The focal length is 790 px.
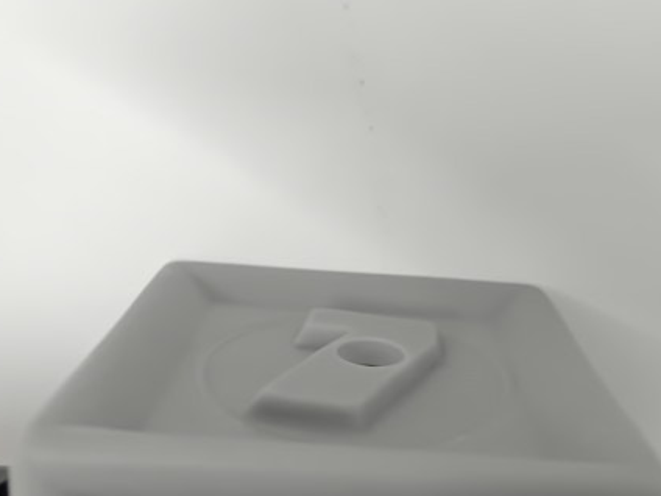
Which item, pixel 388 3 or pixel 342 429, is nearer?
pixel 342 429

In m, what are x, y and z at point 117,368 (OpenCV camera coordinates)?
(-0.022, 0.012, 0.082)

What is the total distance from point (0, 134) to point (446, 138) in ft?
0.20

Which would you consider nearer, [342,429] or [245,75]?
[342,429]

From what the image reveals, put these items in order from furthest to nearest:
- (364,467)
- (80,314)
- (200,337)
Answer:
1. (80,314)
2. (200,337)
3. (364,467)

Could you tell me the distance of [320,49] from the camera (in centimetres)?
10.5

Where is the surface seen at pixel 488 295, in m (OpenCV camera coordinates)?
(0.022, 0.007, 0.110)

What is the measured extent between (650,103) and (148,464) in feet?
0.26

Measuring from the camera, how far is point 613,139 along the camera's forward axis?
0.348 ft

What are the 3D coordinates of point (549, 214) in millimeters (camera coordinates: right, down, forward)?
(30, -5, 109)

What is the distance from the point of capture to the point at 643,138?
10.6cm

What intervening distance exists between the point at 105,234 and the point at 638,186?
7.4 centimetres

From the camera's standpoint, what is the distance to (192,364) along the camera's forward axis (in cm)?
8.7

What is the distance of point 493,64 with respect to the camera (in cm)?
10.5

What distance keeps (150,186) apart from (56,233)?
1.5 centimetres

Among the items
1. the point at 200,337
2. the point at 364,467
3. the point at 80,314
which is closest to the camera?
the point at 364,467

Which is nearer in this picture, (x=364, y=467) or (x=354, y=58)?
(x=364, y=467)

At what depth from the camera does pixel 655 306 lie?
0.11m

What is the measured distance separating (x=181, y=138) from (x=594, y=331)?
0.06 m

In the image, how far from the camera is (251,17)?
10.5cm

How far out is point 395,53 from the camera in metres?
0.10

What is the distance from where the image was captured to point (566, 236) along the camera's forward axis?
0.359 ft

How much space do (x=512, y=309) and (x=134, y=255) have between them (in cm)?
5.3
